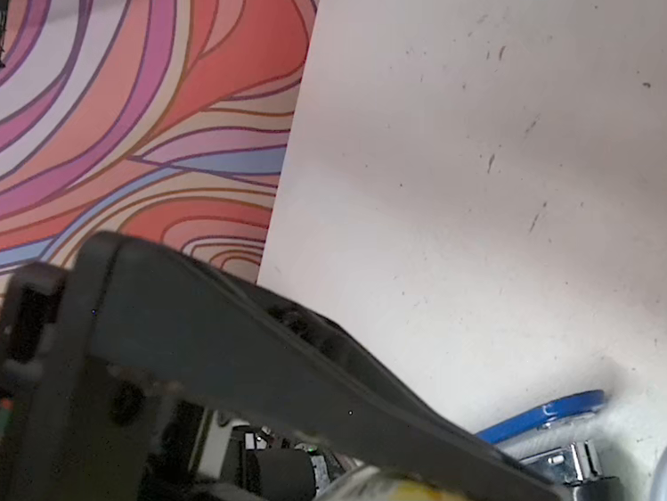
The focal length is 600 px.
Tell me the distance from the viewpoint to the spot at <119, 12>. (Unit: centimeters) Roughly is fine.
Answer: 64 centimeters
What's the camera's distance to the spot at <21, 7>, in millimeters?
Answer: 614 millimeters
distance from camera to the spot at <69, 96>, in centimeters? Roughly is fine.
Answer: 65 centimeters
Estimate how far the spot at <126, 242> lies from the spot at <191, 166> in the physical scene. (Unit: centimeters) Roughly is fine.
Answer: 62 centimeters
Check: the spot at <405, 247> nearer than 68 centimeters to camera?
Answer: yes
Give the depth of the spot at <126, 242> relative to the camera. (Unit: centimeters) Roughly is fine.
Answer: 10 centimeters
